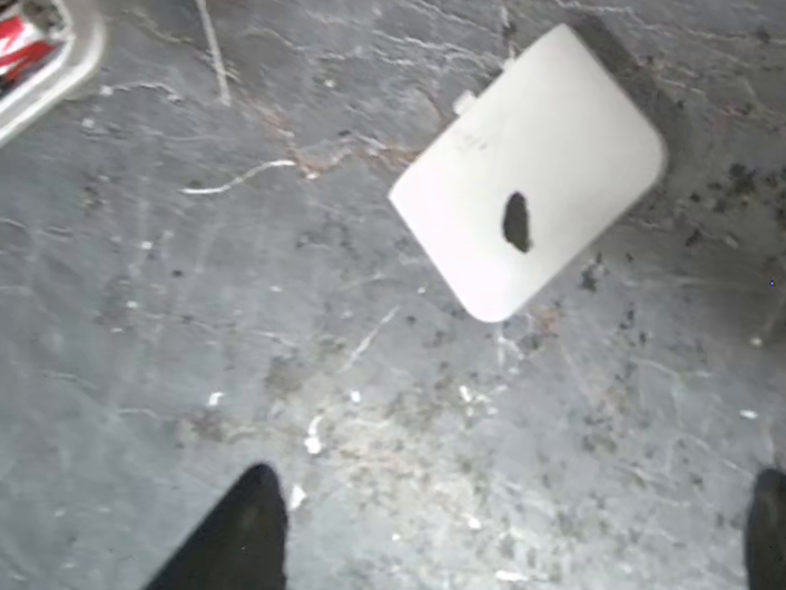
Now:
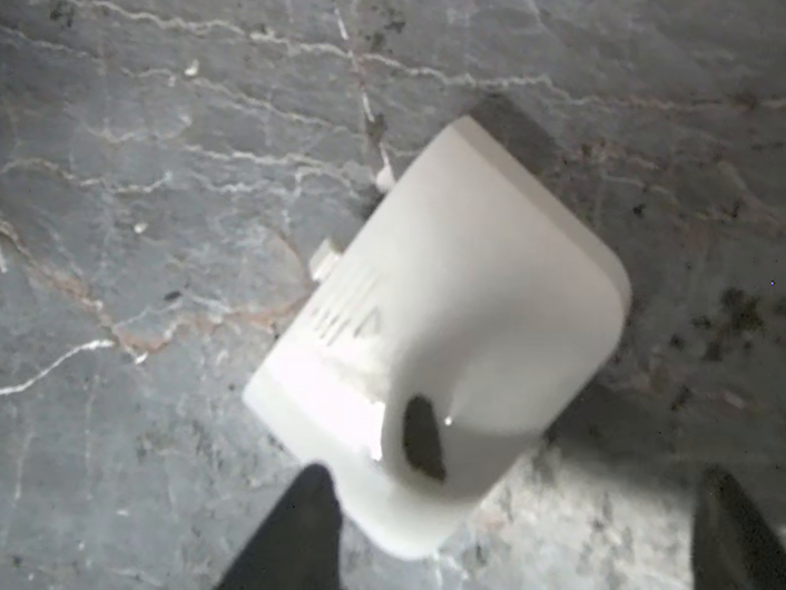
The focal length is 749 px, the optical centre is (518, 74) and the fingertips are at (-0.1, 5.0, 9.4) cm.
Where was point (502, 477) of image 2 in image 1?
[561, 278]
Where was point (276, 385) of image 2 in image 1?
[420, 180]
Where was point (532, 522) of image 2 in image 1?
[575, 320]
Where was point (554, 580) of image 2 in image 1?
[585, 365]
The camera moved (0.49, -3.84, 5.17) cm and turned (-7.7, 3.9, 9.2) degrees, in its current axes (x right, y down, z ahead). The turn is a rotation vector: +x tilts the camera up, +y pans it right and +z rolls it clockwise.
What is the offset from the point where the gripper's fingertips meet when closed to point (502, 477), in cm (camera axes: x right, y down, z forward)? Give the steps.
Same point in image 1: (561, 278)
Lens distortion: small
Without the rotation = (561, 278) rotated by (7.7, -3.9, -9.2) degrees = (533, 168)
Parallax in y = 168 - 477 = -309 px
Pixels from centre = 168 - 74 = 94 px
Depth = (focal length · move down - pixels from centre · move ahead) / parallax = (749 · (-3.84) - 94 · 5.17) / (-309) = (-2876.16 - 485.98) / (-309) = -3362.14 / (-309) = 10.9 cm
Right of the camera ≈ -0.2 cm
Down from the camera ≈ 5.5 cm
Offset = (right, down, depth) - fingertips = (-0.2, 5.5, 10.9) - (-0.1, 5.0, 9.4) = (-0.1, 0.5, 1.5) cm
Between the fingers? maybe
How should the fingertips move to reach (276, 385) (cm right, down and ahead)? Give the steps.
Same point in image 1: (420, 180)
Lens distortion: small
Without the rotation = (420, 180) rotated by (7.7, -3.9, -9.2) degrees = (379, 98)
Parallax in y = 98 - 385 = -287 px
Pixels from centre = 98 - 74 = 24 px
Depth = (focal length · move down - pixels from centre · move ahead) / parallax = (749 · (-3.84) - 24 · 5.17) / (-287) = (-2876.16 - 124.08) / (-287) = -3000.24 / (-287) = 10.5 cm
Right of the camera ≈ -3.4 cm
Down from the camera ≈ 4.1 cm
Offset = (right, down, depth) - fingertips = (-3.4, 4.1, 10.5) - (-0.1, 5.0, 9.4) = (-3.3, -0.9, 1.1) cm
Between the fingers? maybe
